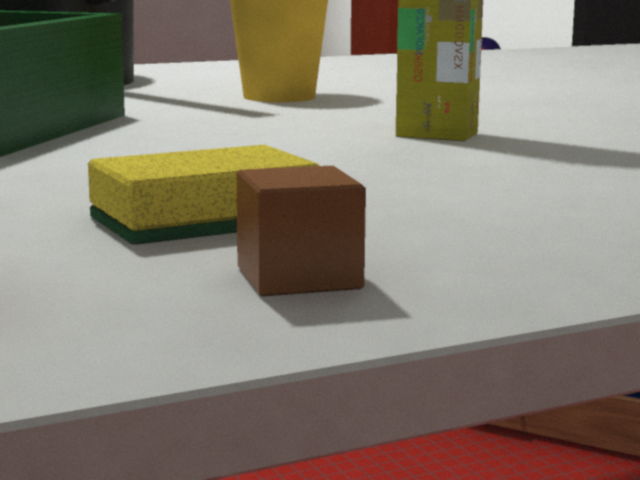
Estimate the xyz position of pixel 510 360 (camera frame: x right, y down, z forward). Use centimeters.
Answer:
(6.4, 4.0, 38.4)

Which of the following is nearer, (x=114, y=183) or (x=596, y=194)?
(x=114, y=183)

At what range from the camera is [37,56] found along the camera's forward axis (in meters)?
0.729

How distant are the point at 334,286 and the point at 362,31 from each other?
3.337m

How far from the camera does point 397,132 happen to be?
77.2cm

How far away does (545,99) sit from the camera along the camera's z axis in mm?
965

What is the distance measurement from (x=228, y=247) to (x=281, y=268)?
0.075 metres

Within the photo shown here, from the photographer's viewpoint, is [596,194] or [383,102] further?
[383,102]

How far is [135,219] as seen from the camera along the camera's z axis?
0.492 meters

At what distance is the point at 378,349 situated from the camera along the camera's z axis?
0.371 meters

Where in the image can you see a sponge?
(176, 191)

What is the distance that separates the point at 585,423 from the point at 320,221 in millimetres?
1459

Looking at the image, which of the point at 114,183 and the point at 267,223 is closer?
the point at 267,223

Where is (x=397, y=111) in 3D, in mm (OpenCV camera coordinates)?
(52, -86, 769)

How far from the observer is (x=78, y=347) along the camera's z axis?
0.371 metres

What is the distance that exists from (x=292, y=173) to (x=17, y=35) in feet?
1.077

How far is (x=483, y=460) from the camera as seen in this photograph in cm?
177.2

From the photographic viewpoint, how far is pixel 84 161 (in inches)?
26.84
